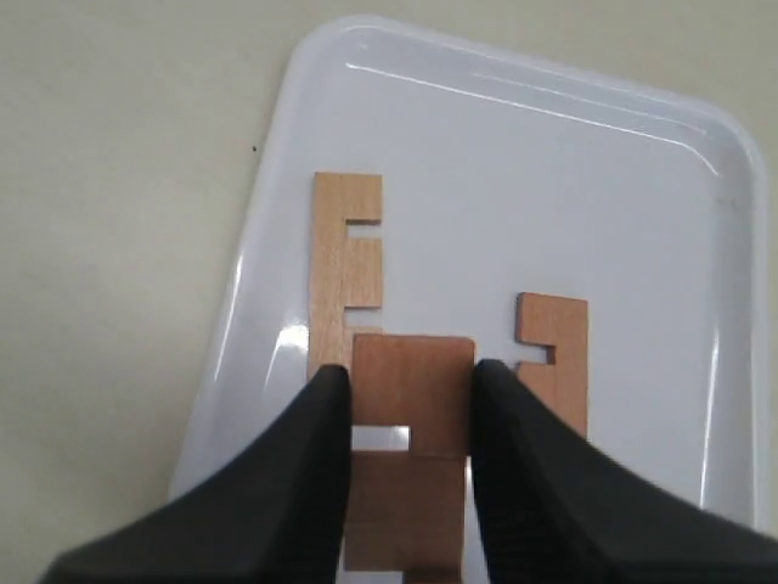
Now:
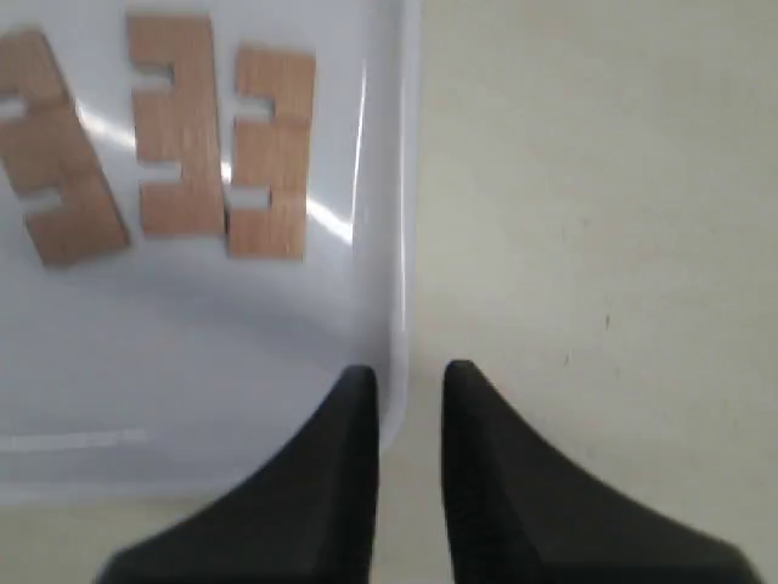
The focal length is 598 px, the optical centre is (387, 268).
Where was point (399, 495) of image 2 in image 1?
out of view
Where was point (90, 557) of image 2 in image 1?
out of view
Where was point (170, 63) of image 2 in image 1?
[544, 353]
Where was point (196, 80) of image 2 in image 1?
[564, 369]
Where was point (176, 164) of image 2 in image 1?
hidden
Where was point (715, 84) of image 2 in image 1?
out of view
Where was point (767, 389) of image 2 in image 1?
out of view
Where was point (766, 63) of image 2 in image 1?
out of view
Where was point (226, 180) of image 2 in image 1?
hidden
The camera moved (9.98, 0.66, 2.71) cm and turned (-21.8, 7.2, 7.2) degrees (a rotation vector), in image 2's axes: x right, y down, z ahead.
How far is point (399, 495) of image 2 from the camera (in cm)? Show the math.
In image 1: out of view, so can't triangulate
Estimated depth ≈ 23.5 cm
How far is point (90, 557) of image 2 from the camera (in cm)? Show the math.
In image 1: out of view, so can't triangulate
Estimated depth ≈ 20.8 cm
